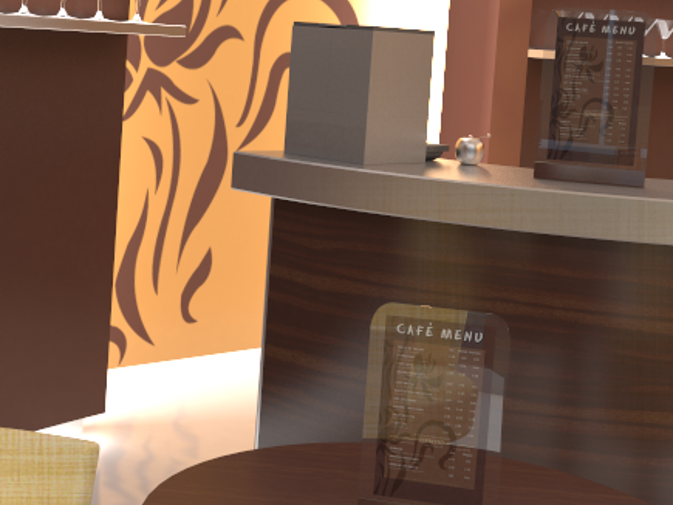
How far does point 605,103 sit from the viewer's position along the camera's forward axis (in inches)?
130

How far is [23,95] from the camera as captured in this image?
4095mm

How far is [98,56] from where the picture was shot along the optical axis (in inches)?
171

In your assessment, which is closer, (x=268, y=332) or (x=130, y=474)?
(x=268, y=332)

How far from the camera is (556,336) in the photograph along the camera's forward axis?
3190mm

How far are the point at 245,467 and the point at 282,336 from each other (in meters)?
1.16

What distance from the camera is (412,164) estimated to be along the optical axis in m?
3.46

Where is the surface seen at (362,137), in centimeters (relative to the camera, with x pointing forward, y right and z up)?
(336, 6, 28)

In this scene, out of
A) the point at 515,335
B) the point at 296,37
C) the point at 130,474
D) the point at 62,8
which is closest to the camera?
the point at 515,335

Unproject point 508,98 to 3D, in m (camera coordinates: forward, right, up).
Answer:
(6.12, 0.76, 0.69)

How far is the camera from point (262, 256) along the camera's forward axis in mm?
6120

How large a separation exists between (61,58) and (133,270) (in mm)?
1565

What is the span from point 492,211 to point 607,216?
0.25 meters

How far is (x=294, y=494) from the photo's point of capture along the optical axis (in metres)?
2.23

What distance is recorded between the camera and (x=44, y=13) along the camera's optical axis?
4114 mm

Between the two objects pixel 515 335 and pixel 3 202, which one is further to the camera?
pixel 3 202

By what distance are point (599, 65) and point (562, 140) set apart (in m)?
0.20

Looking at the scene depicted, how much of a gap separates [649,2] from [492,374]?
4668 millimetres

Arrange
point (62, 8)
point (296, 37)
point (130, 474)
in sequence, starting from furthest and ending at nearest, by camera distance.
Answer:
point (130, 474) > point (62, 8) > point (296, 37)

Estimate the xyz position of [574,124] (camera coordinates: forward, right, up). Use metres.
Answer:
(3.32, 0.57, 0.31)

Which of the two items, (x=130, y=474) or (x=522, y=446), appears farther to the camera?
(x=130, y=474)

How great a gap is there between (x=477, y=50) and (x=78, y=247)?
335 cm

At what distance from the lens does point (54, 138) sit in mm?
4243
